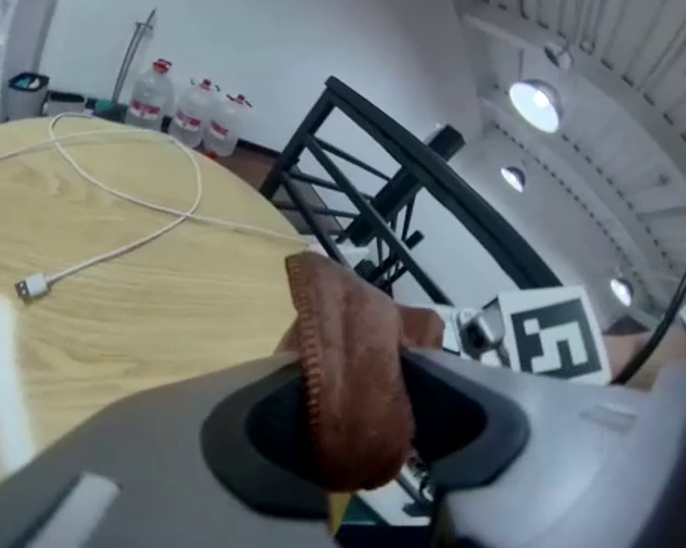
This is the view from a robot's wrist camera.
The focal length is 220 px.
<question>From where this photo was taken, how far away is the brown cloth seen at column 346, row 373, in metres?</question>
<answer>About 0.09 m</answer>
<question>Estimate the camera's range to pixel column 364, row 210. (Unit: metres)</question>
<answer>About 0.59 m</answer>
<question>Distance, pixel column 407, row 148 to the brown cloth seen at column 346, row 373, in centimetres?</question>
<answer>About 52 cm</answer>
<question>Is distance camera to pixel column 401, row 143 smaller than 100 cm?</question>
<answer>Yes</answer>
